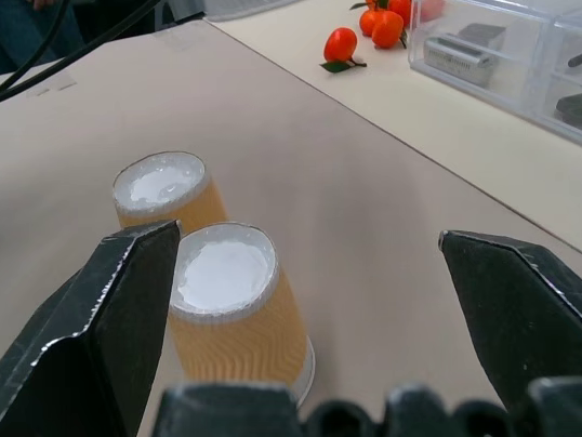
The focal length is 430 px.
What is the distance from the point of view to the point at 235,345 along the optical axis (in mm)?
169

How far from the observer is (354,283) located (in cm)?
28.0

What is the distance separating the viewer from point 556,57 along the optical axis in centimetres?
34.4

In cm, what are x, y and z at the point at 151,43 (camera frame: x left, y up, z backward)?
(22.4, 28.2, -67.8)

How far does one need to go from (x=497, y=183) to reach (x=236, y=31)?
1.650 feet

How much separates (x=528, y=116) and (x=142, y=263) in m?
0.402

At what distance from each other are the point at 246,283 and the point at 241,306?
12mm

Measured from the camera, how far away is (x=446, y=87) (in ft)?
1.564

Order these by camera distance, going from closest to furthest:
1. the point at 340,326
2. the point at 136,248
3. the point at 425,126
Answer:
the point at 136,248 < the point at 340,326 < the point at 425,126

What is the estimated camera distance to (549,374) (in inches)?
2.63

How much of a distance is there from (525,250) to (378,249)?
229mm

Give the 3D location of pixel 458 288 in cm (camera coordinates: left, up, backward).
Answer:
(-3.7, -1.6, -9.6)

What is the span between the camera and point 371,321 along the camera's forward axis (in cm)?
25.7

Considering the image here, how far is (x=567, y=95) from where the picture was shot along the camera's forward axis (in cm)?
34.8

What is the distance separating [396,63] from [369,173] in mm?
238

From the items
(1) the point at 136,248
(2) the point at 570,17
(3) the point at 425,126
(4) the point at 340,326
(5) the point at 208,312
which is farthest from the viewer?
(3) the point at 425,126

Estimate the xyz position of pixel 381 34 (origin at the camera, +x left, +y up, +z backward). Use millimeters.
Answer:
(-111, 228, -525)

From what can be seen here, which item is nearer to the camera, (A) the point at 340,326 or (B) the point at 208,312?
(B) the point at 208,312

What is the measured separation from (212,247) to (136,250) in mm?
116

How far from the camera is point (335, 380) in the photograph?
0.759 feet

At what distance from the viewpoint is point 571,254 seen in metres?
0.283

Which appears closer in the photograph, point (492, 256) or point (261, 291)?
point (492, 256)

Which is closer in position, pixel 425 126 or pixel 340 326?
pixel 340 326
